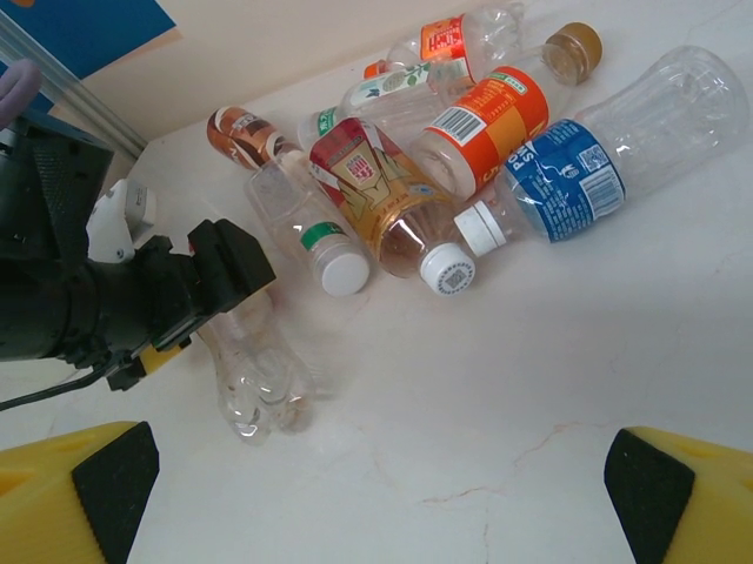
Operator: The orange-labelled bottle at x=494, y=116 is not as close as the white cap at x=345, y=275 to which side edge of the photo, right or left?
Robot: left
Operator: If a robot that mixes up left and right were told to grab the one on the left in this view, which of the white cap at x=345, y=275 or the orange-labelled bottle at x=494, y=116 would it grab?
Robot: the orange-labelled bottle
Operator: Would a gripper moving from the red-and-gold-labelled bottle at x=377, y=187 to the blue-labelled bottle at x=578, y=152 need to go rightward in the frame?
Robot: yes
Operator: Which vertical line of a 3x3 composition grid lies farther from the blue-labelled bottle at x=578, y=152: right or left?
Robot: left
